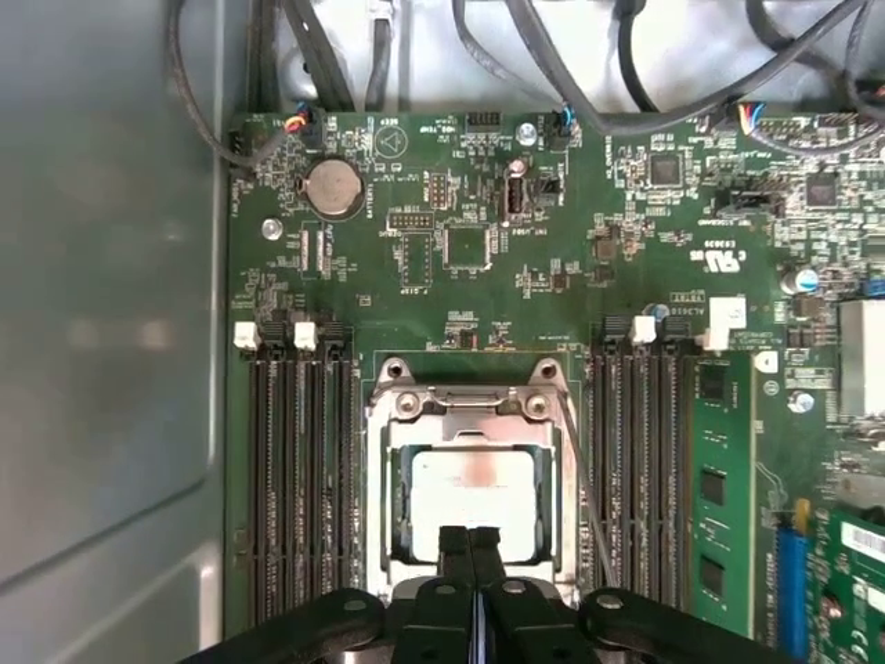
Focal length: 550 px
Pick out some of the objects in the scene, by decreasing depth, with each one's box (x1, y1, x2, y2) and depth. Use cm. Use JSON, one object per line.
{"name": "black cable", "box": [365, 19, 393, 112], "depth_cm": 21.7}
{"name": "black cable", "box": [281, 0, 355, 112], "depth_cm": 21.5}
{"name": "black cable", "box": [451, 0, 561, 107], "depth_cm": 21.3}
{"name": "black memory slot", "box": [304, 361, 325, 598], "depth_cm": 20.0}
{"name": "black memory slot", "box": [282, 360, 303, 610], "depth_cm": 19.9}
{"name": "black memory slot", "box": [248, 361, 267, 625], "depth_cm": 19.8}
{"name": "black memory slot", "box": [604, 346, 624, 585], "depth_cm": 19.8}
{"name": "black memory slot", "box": [590, 356, 610, 588], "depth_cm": 19.8}
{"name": "black memory slot", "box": [631, 347, 651, 596], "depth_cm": 19.7}
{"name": "black memory slot", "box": [620, 353, 639, 591], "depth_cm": 19.7}
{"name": "black memory slot", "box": [660, 347, 680, 606], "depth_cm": 19.7}
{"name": "green expansion card", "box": [224, 109, 885, 661], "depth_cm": 19.6}
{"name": "black memory slot", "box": [647, 346, 662, 602], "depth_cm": 19.5}
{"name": "black memory slot", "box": [676, 356, 693, 610], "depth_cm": 19.5}
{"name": "black cable", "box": [846, 0, 885, 124], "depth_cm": 19.3}
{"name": "black cable", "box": [745, 0, 846, 101], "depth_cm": 19.2}
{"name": "black cable", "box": [167, 0, 286, 169], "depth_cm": 16.6}
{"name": "black cable", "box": [506, 0, 866, 136], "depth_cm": 15.0}

